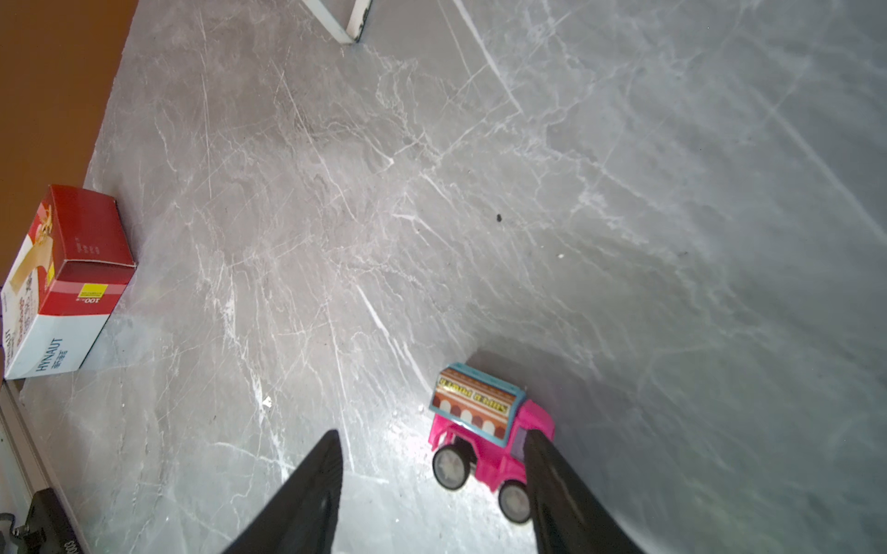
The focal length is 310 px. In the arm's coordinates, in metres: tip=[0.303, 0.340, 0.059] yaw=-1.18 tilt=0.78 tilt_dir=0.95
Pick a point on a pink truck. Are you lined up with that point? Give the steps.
Pink truck: at (479, 407)
Where the gripper would land if lowered vertically: (449, 429)
Gap right in the image ≈ 0.011 m
Gap up in the image ≈ 0.008 m
Image right, in the arm's axes = (cos(yaw), sin(yaw)) = (cos(-1.18), sin(-1.18)) = (0.381, -0.925)
Image up, in the arm's axes = (-sin(yaw), cos(yaw)) = (0.925, 0.381)
Move = gap right × image right + gap up × image up = 0.011 × (0.381, -0.925) + 0.008 × (0.925, 0.381) = (0.012, -0.007) m
Goal = tip + move = (0.303, 0.340) + (0.012, -0.007) = (0.315, 0.333) m
Distance to move = √(0.012² + (-0.007)²) = 0.014 m
Lined up (within 0.02 m)? 0.014 < 0.02, so yes
